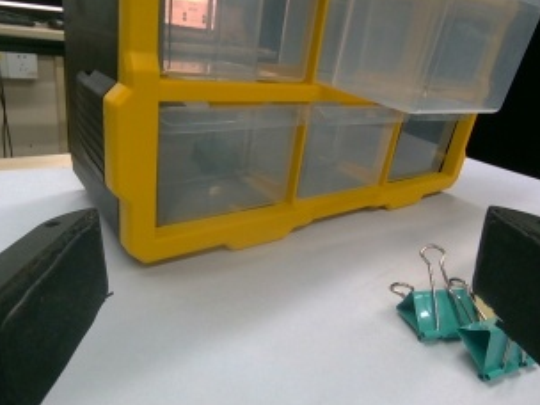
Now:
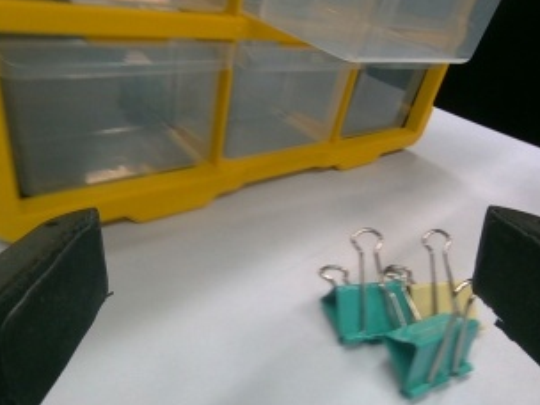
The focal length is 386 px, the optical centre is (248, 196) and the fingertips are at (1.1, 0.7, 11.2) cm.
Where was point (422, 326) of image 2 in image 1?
[490, 321]
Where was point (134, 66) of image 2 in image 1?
[241, 123]
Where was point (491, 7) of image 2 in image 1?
[512, 69]
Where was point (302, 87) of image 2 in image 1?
[349, 142]
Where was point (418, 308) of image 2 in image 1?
[482, 310]
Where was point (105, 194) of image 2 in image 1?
[210, 225]
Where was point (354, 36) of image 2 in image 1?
[402, 95]
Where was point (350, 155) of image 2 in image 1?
[397, 196]
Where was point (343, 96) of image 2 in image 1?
[389, 146]
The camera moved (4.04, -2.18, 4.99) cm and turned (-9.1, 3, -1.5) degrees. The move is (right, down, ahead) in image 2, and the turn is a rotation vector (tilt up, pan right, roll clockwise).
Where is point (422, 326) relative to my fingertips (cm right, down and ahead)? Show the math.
Same point in image 1: (490, 321)
Lens distortion: small
Corrected for the turn = (490, 321) rotated by (9.1, -3, 1.5) degrees = (452, 259)
Shift in y = 259 - 326 = -67 px
Pixels from centre = 259 - 196 = 63 px
Depth = (focal length * move down - pixels from centre * move ahead) / shift = (386 * (-2.18) - 63 * 4.99) / (-67) = (-841.48 - 314.37) / (-67) = -1155.85 / (-67) = 17.3 cm
Right of the camera = (x - centre x) * depth / focal length = (422 - 248) * 17.3 / 386 = 7.8 cm
Down from the camera = (y - centre y) * depth / focal length = (326 - 196) * 17.3 / 386 = 5.8 cm
From the fingertips = (right, down, depth) - fingertips = (7.8, 5.8, 17.3) - (1.1, 0.7, 11.2) = (6.7, 5.1, 6.1) cm
Would the fingertips close on that exact spot? no
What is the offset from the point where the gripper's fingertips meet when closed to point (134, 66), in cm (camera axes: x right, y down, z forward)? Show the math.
Same point in image 1: (241, 123)
Lens distortion: small
Corrected for the turn = (241, 123) rotated by (9.1, -3, 1.5) degrees = (223, 56)
Shift in x = 223 - 134 = 89 px
Pixels from centre = 223 - 248 = -25 px
Depth = (focal length * move right - pixels from centre * move ahead) / shift = (386 * 4.04 - (-25) * 4.99) / 89 = (1559.44 - (-124.75)) / 89 = 1684.19 / 89 = 18.9 cm
Right of the camera = (x - centre x) * depth / focal length = (134 - 248) * 18.9 / 386 = -5.6 cm
Down from the camera = (y - centre y) * depth / focal length = (66 - 196) * 18.9 / 386 = -6.4 cm
From the fingertips = (right, down, depth) - fingertips = (-5.6, -6.4, 18.9) - (1.1, 0.7, 11.2) = (-6.7, -7.1, 7.7) cm
Would the fingertips close on that exact spot? no
